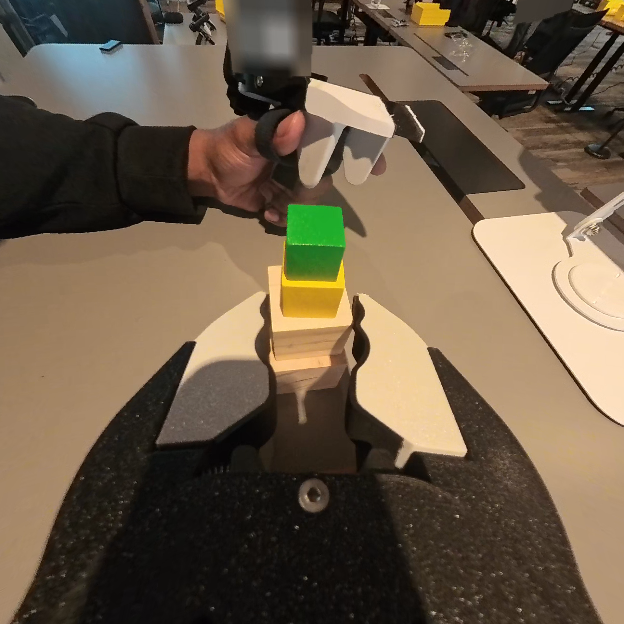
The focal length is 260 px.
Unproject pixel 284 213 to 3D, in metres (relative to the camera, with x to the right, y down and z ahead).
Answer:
(-0.026, -0.092, 0.244)

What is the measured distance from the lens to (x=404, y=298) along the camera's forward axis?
243mm

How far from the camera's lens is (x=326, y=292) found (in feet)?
0.348

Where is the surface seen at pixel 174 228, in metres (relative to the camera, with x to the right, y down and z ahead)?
(-0.142, -0.086, 0.269)

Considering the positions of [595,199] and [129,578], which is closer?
[129,578]

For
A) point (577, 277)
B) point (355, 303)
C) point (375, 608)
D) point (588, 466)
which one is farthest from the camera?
point (577, 277)

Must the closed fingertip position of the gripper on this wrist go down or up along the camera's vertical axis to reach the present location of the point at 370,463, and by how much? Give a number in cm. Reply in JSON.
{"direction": "down", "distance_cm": 4.4}

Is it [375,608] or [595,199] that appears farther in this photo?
[595,199]

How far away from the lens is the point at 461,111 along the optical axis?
0.454 m

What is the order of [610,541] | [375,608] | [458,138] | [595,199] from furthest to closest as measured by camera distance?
[595,199], [458,138], [610,541], [375,608]

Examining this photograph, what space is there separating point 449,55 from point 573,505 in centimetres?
297.6

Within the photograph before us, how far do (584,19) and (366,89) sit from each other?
9.317ft

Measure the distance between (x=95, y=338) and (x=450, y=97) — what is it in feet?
2.144

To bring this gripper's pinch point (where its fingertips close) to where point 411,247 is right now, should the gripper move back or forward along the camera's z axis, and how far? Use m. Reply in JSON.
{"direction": "forward", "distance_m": 0.133}

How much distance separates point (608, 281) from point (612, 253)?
0.196ft

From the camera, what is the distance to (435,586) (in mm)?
39

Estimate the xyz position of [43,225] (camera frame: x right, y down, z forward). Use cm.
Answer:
(-25.7, -8.3, 25.0)

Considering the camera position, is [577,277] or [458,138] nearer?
[577,277]

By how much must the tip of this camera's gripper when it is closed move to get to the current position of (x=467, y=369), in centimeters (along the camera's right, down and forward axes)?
(12.6, 5.6, 6.7)

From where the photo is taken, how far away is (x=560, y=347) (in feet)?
0.729

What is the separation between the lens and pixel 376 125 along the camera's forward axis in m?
0.146

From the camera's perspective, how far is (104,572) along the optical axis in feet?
0.130

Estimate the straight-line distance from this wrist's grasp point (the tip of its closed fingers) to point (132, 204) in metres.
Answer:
0.225

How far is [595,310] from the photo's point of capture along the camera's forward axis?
238mm

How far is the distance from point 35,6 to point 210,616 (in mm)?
4188

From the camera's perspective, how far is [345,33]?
11.103ft

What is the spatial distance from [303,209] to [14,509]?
230 mm
